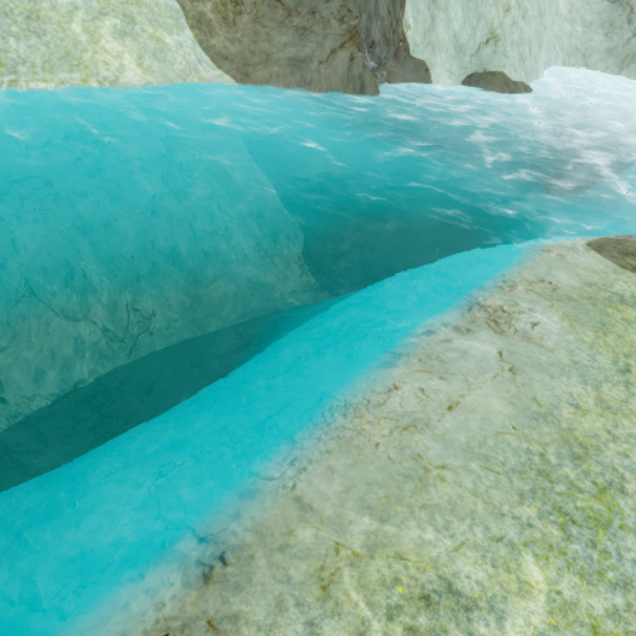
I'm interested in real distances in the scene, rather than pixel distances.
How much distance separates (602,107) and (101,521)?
44.4 metres

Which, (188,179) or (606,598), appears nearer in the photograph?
(606,598)

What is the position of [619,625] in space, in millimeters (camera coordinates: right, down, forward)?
(2674, 2746, 4089)

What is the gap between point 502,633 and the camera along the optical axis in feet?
12.4

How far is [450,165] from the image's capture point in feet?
73.3

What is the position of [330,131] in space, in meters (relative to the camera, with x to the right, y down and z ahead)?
(0.46, -7.51, 18.90)

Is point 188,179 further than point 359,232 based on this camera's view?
No

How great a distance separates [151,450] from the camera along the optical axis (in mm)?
5879

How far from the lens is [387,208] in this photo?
20.6 meters

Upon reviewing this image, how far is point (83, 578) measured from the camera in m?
4.13

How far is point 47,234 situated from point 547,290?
12.3 m

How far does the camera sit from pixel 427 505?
184 inches

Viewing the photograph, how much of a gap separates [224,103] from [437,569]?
55.2 feet

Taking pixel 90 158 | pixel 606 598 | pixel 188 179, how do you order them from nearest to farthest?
pixel 606 598 < pixel 90 158 < pixel 188 179

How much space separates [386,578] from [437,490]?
1195 mm

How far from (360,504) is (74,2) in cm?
1777

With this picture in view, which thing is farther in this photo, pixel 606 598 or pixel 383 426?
pixel 383 426

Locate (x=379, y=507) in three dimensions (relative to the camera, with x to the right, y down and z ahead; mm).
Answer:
(611, 1932, 4585)

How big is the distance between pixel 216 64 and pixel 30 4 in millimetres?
6013

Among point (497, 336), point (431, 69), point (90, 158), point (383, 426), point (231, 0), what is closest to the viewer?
point (383, 426)

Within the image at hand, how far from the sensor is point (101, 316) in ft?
42.8

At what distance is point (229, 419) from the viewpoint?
617 centimetres

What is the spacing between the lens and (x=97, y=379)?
13111 mm
